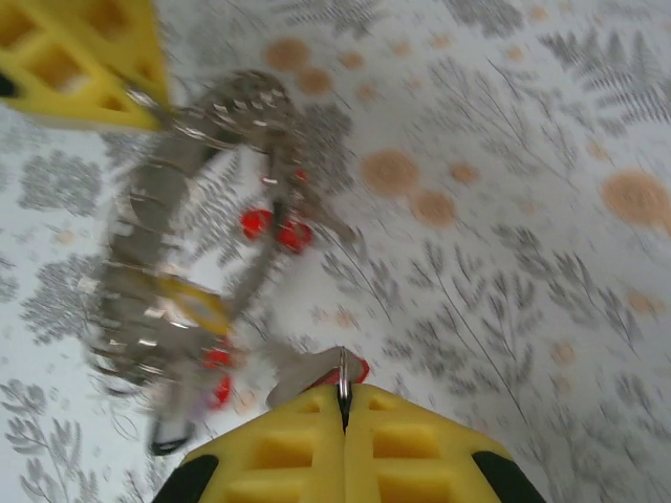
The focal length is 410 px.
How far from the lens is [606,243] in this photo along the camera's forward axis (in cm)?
26.9

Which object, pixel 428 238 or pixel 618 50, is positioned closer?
pixel 428 238

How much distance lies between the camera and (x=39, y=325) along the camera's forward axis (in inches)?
9.97

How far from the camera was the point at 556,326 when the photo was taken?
247mm

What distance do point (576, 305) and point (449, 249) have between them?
0.084 metres

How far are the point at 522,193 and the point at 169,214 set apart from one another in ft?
0.799

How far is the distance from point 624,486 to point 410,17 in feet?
1.230

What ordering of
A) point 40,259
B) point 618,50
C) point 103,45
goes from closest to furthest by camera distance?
1. point 103,45
2. point 40,259
3. point 618,50

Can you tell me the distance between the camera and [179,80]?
337 millimetres

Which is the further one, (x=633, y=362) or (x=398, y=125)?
(x=398, y=125)

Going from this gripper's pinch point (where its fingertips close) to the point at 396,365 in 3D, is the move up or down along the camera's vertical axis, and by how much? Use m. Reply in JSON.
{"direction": "down", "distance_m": 0.031}

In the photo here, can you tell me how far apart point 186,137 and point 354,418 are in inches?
3.92

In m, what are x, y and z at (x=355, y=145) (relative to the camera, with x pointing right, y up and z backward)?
(0.013, 0.079, -0.306)

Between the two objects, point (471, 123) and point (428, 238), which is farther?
point (471, 123)

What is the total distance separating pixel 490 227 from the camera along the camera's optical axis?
0.275 metres

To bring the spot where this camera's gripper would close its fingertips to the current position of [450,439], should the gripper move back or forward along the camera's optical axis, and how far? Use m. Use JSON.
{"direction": "back", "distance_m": 0.026}

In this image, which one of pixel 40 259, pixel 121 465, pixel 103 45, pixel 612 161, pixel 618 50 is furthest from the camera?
pixel 618 50

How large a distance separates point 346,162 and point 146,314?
20.0 cm

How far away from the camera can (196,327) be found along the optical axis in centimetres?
14.6

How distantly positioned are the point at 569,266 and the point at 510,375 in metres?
0.084

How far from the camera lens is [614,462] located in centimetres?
21.6

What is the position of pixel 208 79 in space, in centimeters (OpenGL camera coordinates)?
(-10.8, 14.3, -33.7)

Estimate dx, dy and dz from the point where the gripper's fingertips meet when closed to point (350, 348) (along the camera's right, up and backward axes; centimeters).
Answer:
(0.6, -2.2, -15.1)

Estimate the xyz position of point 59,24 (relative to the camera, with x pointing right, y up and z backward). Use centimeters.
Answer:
(-6.9, 5.6, -10.1)

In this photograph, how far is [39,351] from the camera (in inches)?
9.70

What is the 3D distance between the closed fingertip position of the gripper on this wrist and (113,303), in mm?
80

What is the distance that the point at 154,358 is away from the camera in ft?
0.467
